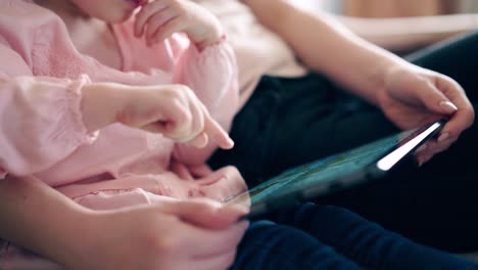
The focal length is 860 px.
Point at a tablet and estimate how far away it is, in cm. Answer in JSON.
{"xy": [335, 172], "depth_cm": 80.1}
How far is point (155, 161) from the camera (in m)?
1.040
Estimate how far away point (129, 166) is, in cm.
100.3
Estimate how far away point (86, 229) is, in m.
0.835
